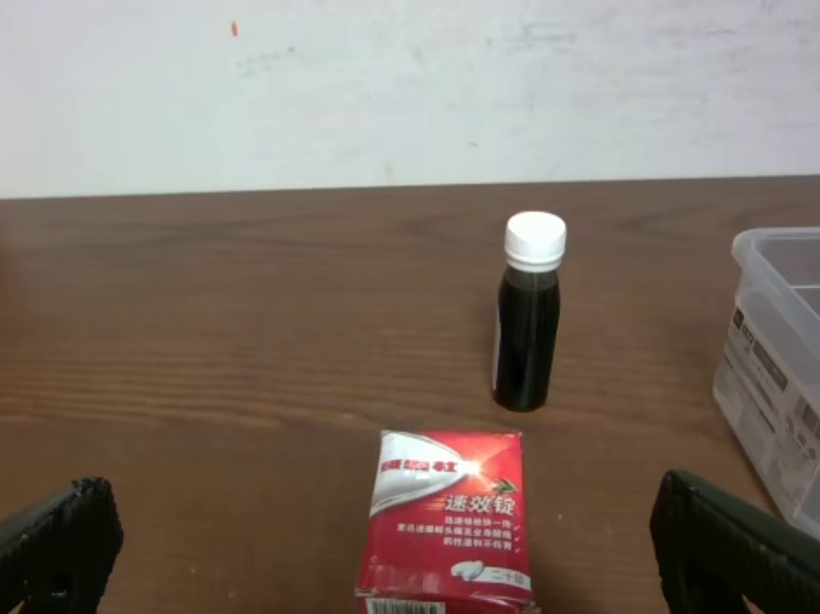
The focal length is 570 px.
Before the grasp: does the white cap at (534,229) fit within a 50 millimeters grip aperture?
Yes.
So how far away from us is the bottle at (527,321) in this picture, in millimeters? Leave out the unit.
298
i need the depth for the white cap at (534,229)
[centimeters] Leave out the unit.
27.4
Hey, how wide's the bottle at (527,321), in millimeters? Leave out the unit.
31
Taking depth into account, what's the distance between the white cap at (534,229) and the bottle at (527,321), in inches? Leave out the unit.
2.0
